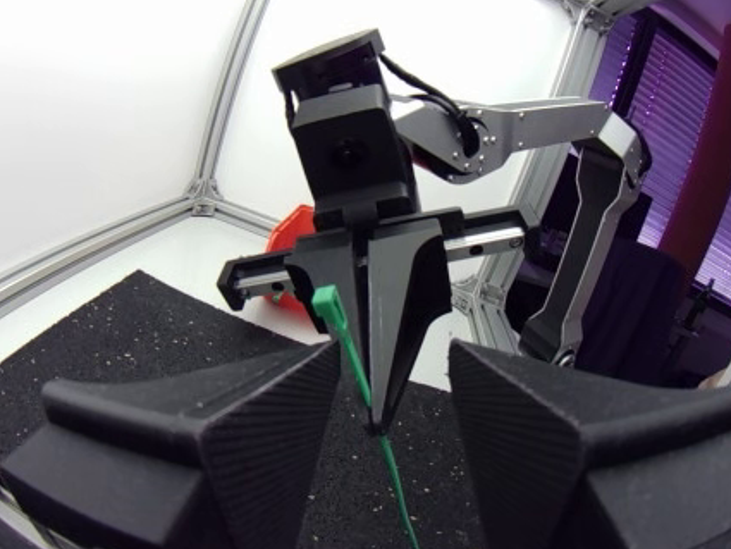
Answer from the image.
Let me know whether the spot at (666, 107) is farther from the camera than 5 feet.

Yes.

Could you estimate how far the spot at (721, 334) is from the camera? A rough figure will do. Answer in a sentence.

The estimated depth of the spot at (721, 334) from the camera is 7 feet.

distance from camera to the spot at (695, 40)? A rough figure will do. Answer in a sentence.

From where the picture was taken, the spot at (695, 40) is about 5 feet away.

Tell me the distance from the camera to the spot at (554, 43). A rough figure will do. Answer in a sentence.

The spot at (554, 43) appears at a camera distance of 2 feet.

